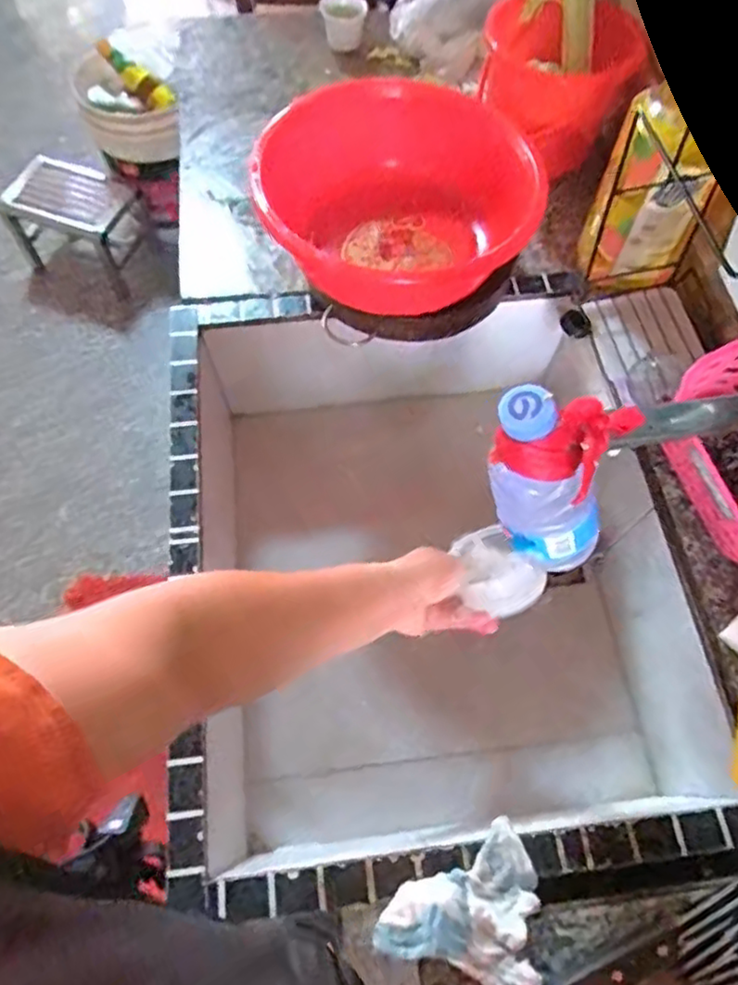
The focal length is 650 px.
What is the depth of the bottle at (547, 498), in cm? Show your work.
Endpoints: (517, 386), (564, 572)
Real span ~ 13.0 cm
Span in pixels = sqrt((564 - 517)**2 + (572 - 386)**2) = 192 px
Depth = focal length * real span / span in pixels = 650 * 13.0 / 192 = 44.0 cm
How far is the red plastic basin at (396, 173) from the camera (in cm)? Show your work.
Endpoints: (251, 198), (547, 198)
Real span ~ 33.7 cm
Span in pixels = 547 - 251 = 296 px
Depth = focal length * real span / span in pixels = 650 * 33.7 / 296 = 74.0 cm
